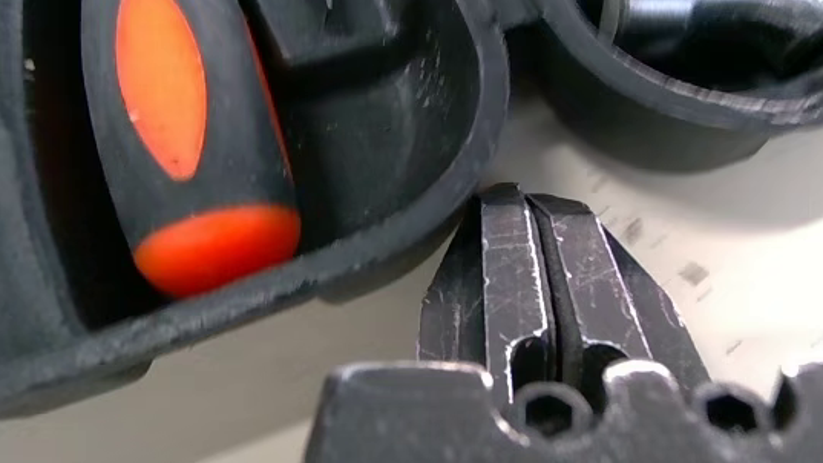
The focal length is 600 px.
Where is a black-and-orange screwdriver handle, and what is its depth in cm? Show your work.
Position in the image: (187, 132)
Endpoints: (85, 70), (246, 24)
Apparent span = sqrt((246 - 85)^2 + (70 - 24)^2) = 167 px
Physical span: about 2.5 cm
Distance = focal length * physical span / apparent span = 600 * 2.5 / 167 = 9.0 cm
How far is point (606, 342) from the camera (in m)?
0.062
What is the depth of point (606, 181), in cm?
11.5
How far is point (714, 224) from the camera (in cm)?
11.1
